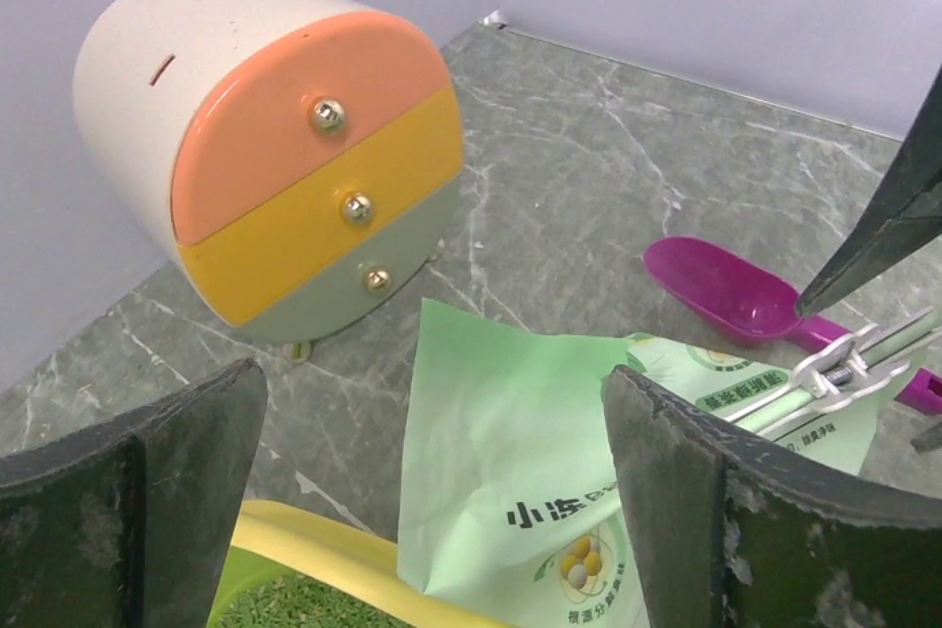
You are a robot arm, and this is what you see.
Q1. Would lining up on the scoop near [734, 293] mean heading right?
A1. Yes

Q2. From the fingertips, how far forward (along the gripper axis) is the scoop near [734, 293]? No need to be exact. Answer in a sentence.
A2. Along where the gripper points, the separation between its tips and the scoop near [734, 293] is 22 centimetres.

